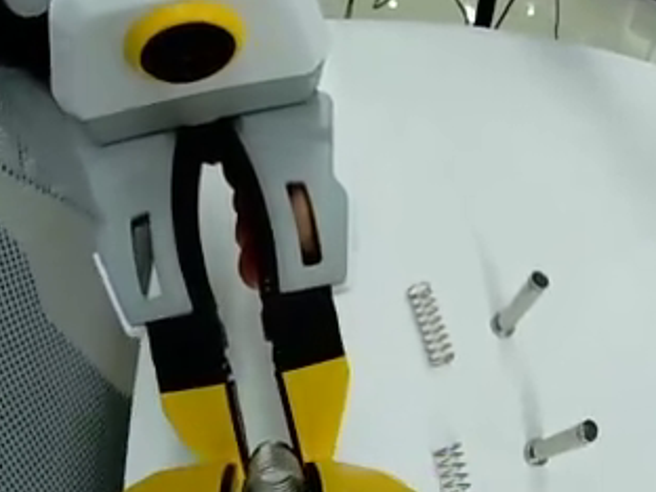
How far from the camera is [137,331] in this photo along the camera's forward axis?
12.5 cm

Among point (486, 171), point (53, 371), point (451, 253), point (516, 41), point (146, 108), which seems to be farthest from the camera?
point (516, 41)

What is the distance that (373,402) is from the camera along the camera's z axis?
0.774ft

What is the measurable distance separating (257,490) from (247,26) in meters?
0.11

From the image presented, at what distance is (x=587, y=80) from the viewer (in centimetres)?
46.2

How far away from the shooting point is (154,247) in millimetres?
124

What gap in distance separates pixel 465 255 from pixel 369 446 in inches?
5.71

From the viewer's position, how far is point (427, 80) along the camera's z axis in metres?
0.42

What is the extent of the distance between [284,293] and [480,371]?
17.0 cm

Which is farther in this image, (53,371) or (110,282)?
(53,371)

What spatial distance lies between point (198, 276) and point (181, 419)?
4.4 centimetres

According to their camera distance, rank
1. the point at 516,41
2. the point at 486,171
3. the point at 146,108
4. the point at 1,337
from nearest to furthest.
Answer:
the point at 146,108
the point at 1,337
the point at 486,171
the point at 516,41

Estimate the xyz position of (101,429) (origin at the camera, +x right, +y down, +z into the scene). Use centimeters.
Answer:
(-14.0, 11.7, 23.8)

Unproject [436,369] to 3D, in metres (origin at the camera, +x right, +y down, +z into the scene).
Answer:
(0.065, 0.070, 0.250)

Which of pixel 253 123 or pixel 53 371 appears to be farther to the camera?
pixel 53 371

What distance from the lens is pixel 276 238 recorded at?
0.13 m

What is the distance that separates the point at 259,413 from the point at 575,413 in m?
0.19

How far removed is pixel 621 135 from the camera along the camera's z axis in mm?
404

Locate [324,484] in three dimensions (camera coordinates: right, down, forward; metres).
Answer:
(0.001, 0.055, 0.093)

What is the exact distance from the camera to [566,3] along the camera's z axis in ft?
7.73

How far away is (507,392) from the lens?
9.53 inches

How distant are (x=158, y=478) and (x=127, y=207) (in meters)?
0.08

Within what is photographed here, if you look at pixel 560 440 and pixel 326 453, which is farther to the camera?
pixel 560 440
